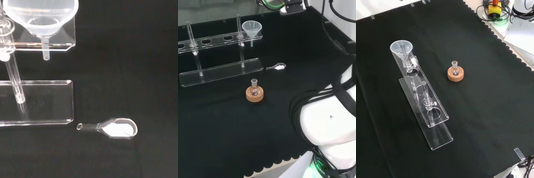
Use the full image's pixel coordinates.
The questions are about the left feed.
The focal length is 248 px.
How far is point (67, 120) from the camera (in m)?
0.458
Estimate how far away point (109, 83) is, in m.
0.521
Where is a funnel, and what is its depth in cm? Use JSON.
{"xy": [40, 6], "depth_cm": 33.4}
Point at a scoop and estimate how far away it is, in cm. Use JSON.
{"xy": [115, 127], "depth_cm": 44.9}
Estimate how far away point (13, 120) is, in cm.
45.2
